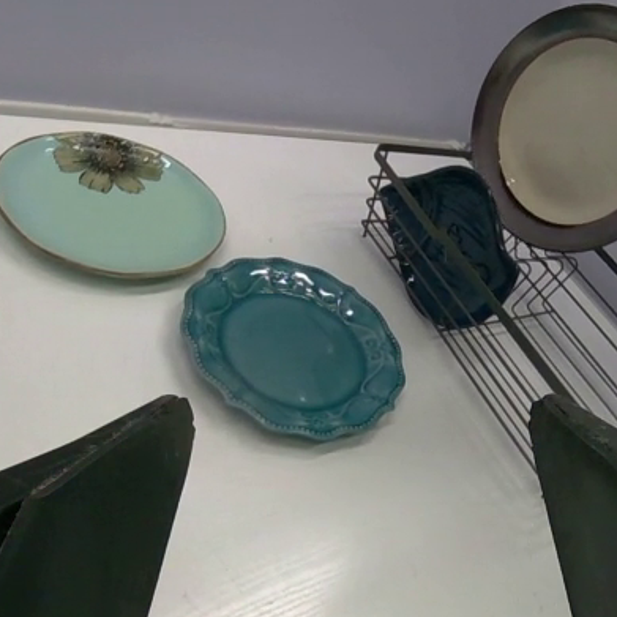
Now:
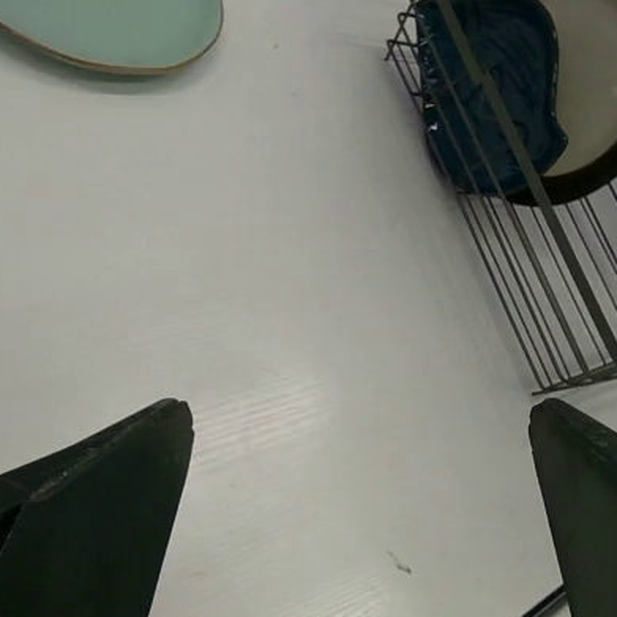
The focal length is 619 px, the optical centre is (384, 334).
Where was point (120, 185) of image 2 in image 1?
[154, 361]
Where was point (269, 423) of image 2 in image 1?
[297, 544]
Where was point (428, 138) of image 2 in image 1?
[408, 290]
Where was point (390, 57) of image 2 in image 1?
[367, 234]
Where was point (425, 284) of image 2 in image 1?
[423, 410]
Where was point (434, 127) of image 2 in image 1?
[411, 279]
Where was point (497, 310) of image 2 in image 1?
[494, 424]
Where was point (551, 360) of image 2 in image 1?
hidden
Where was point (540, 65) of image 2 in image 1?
[484, 216]
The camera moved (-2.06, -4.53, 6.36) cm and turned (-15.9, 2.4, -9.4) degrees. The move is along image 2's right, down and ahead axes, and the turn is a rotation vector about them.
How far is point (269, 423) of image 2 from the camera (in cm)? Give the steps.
In image 1: (297, 544)
Lens distortion: small
Corrected for the turn = (297, 544) rotated by (15.9, -2.4, 9.4) degrees = (257, 348)
Disparity in y = 348 − 423 = -75 px
Pixels from centre = 348 − 334 = 14 px
Depth = (focal length × move down − pixels from centre × move ahead) / disparity = (619 × (-4.53) − 14 × 6.36) / (-75) = (-2804.07 − 89.04) / (-75) = -2893.11 / (-75) = 38.6 cm
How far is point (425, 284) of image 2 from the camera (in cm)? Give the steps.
In image 1: (423, 410)
Lens distortion: small
Corrected for the turn = (423, 410) rotated by (15.9, -2.4, 9.4) degrees = (398, 241)
Disparity in y = 241 − 284 = -43 px
Pixels from centre = 241 − 334 = -93 px
Depth = (focal length × move down − pixels from centre × move ahead) / disparity = (619 × (-4.53) − (-93) × 6.36) / (-43) = (-2804.07 − (-591.48)) / (-43) = -2212.59 / (-43) = 51.5 cm
